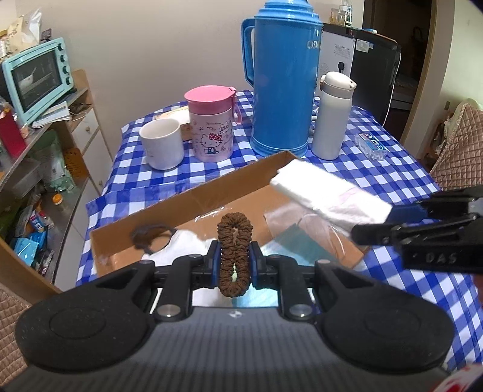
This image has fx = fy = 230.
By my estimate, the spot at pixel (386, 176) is 0.427 m from the camera.
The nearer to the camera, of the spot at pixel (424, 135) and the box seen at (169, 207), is the box seen at (169, 207).
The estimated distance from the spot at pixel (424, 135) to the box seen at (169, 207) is 2.224 m.
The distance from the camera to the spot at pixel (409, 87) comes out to 2.486 m.
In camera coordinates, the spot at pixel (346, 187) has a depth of 0.199 m.
